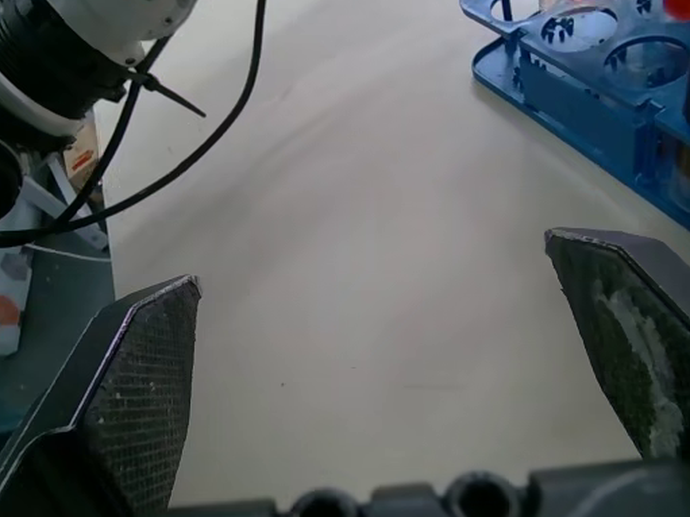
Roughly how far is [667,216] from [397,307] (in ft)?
0.358

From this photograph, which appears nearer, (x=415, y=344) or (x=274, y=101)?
(x=415, y=344)

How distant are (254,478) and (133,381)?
0.455 ft

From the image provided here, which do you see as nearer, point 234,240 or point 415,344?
point 415,344

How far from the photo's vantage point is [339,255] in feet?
0.797

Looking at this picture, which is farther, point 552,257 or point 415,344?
point 415,344

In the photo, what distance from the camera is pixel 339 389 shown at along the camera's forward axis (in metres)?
0.206

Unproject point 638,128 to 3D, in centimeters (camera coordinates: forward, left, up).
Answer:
(18.5, -10.1, 4.5)

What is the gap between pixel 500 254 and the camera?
220 millimetres

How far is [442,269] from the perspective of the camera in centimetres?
22.4

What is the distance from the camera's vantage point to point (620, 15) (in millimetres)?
207

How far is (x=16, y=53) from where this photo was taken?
0.773ft

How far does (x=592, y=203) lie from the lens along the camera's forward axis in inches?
8.70

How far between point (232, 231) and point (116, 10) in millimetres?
114

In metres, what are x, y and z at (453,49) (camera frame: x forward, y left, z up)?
(0.306, -0.062, 0.120)

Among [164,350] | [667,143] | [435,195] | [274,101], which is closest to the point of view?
[164,350]

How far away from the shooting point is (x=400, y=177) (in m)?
0.261

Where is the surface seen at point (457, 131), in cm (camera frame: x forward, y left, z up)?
(26.8, -5.6, 6.4)

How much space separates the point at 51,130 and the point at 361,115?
0.162 m

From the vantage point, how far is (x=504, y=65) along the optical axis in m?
0.274

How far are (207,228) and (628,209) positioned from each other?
195 mm

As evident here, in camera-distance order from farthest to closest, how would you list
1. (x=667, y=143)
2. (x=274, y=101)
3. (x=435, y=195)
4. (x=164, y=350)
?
1. (x=274, y=101)
2. (x=435, y=195)
3. (x=667, y=143)
4. (x=164, y=350)

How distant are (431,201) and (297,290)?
0.073 m
